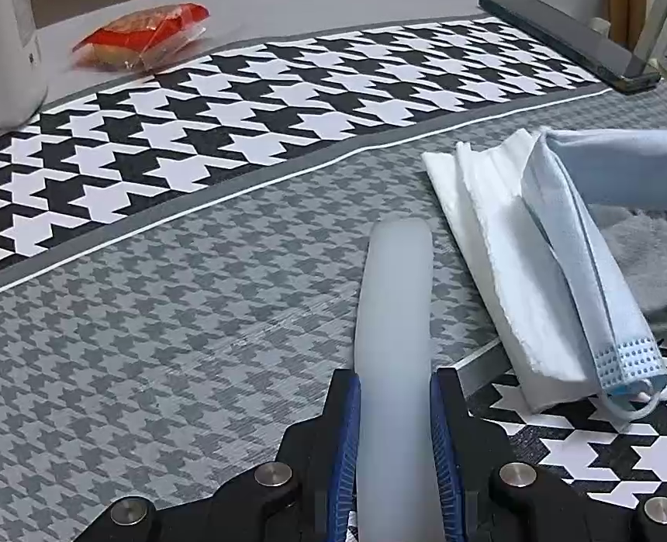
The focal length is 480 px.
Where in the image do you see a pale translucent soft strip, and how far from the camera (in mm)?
(394, 310), 149 mm

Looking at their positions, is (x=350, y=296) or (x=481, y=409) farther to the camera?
(x=350, y=296)

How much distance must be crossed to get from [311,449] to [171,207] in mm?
125

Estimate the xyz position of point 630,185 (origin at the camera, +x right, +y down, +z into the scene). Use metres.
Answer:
(0.116, -0.034, 0.159)

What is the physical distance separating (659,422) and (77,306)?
205 mm

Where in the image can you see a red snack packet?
(142, 31)

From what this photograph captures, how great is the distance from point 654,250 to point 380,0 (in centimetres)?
30.6

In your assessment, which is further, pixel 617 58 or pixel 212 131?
pixel 617 58

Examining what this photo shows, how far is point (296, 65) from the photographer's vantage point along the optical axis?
262mm

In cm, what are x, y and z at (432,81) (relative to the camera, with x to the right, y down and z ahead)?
(5.7, -11.3, 26.3)

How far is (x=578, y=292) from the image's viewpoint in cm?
12.8

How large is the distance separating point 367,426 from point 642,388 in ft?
0.26

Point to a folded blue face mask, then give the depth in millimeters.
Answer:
[596,233], 132 millimeters

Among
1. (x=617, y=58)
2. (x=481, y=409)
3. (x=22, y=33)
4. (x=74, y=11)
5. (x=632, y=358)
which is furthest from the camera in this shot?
(x=74, y=11)

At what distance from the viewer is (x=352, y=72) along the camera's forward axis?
263 millimetres

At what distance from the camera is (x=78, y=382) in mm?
133

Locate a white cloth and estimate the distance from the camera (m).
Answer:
[483,225], 0.157 m

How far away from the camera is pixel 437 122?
23.3 cm

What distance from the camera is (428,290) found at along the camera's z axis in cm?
15.6

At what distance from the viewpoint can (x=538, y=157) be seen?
5.80 inches

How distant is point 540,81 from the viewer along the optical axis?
281 millimetres
